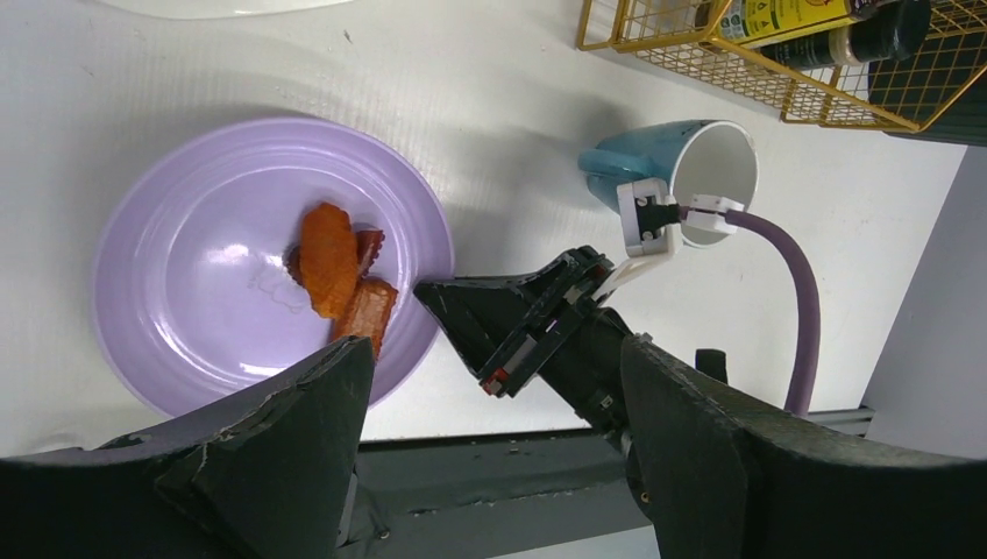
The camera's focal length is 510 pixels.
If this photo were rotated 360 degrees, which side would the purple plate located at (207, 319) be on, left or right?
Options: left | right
left
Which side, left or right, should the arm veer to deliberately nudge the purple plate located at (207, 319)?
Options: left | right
left
